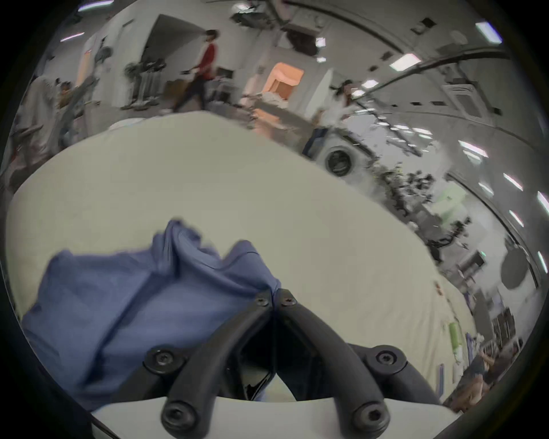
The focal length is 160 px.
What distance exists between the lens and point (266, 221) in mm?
371

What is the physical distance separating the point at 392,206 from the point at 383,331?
5109 mm

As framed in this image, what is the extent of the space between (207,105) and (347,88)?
13.366 feet

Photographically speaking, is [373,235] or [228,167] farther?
[373,235]

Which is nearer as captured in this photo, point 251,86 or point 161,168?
point 161,168

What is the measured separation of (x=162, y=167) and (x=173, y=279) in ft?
1.101

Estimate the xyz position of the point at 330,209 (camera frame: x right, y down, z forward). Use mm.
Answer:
(199, -38, 558)

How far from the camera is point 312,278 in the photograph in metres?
0.311

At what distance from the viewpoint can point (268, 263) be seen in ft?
0.960

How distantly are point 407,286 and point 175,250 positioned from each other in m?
0.699

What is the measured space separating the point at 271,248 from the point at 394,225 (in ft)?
2.945

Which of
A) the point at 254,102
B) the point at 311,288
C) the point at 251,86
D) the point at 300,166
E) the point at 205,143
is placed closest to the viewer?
the point at 311,288

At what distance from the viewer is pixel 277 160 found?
0.669 metres

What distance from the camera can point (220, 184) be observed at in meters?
0.391

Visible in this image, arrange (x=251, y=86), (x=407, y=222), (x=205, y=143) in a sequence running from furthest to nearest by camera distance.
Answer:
(x=251, y=86)
(x=407, y=222)
(x=205, y=143)

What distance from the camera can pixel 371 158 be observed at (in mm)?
1683

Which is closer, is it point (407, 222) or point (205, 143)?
point (205, 143)

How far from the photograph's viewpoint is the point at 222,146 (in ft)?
1.833

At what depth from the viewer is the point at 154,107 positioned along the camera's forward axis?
2.285 m

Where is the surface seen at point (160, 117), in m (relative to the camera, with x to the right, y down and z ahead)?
(-0.554, -0.494, 0.549)

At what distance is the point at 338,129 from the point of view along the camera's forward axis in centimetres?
161.3

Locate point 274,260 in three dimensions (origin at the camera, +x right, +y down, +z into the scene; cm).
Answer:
(-0.2, 7.8, 30.3)

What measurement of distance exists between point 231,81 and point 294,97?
2507 mm
